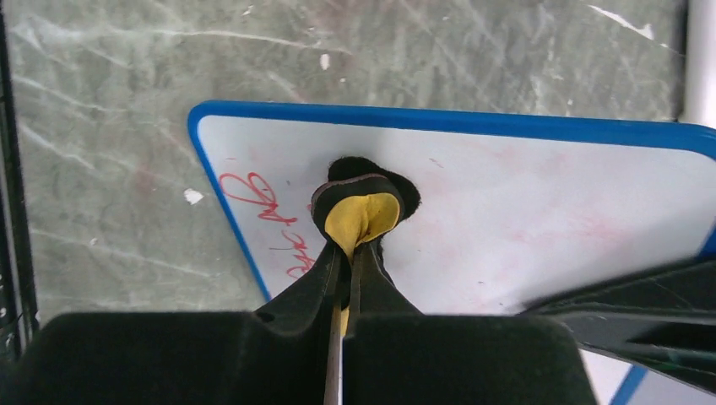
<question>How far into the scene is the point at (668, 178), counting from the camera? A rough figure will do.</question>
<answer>~0.10 m</answer>
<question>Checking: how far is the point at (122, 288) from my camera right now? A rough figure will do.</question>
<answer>~0.21 m</answer>
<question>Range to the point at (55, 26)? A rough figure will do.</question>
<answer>~0.15 m</answer>
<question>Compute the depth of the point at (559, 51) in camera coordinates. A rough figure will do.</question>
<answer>~0.28 m</answer>
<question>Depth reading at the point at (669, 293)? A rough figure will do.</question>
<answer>~0.11 m</answer>
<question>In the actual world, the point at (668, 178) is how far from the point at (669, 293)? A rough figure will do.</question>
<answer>~0.04 m</answer>
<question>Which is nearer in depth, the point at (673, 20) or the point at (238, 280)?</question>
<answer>The point at (238, 280)</answer>
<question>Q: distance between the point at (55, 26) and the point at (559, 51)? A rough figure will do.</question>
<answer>~0.31 m</answer>
